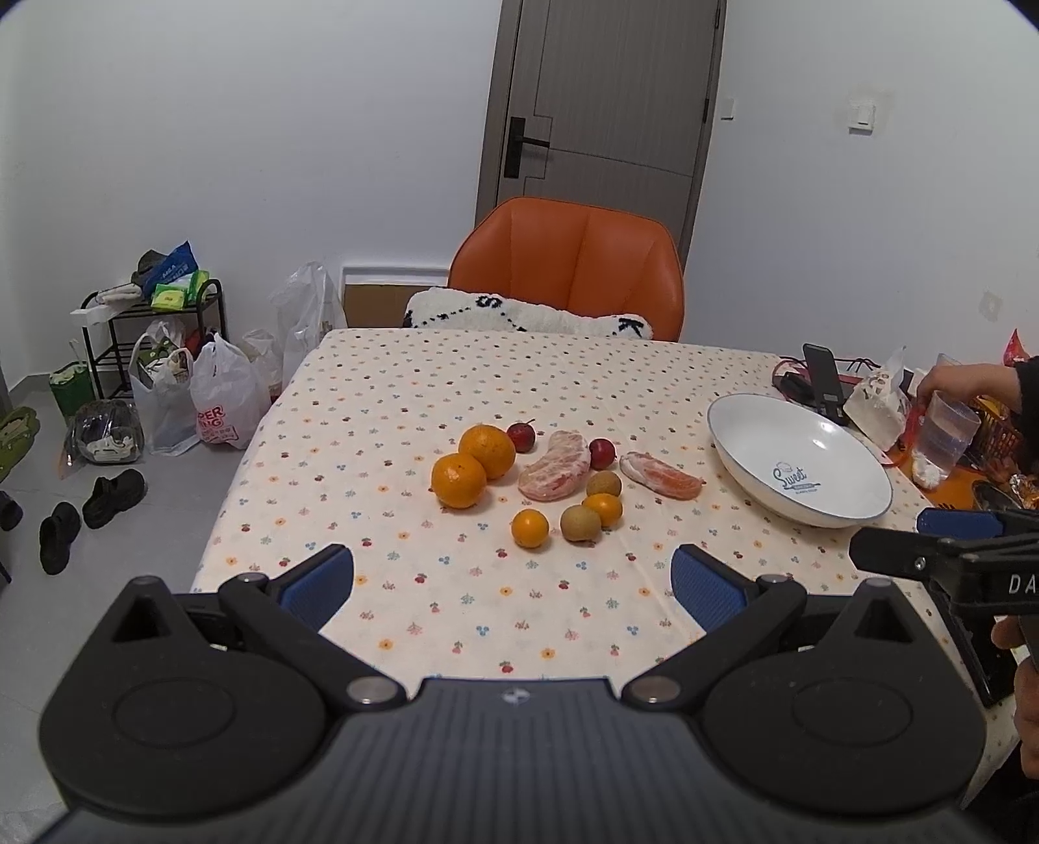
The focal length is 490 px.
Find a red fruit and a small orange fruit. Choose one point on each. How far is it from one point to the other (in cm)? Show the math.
Red fruit: at (604, 452), depth ≈ 39.7 cm
Small orange fruit: at (460, 479), depth ≈ 32.7 cm
Difference across the image ≈ 11.2 cm
Depth difference = 39.7 - 32.7 = 7.0 cm
Distance = √(difference across the image² + depth difference²) = √(11.2² + 7.0²) = 13.2 cm
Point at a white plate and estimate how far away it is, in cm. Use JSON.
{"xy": [788, 455], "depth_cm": 45.0}
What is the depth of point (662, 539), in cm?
33.8
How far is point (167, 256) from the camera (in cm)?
139.6
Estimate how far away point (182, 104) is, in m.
1.170
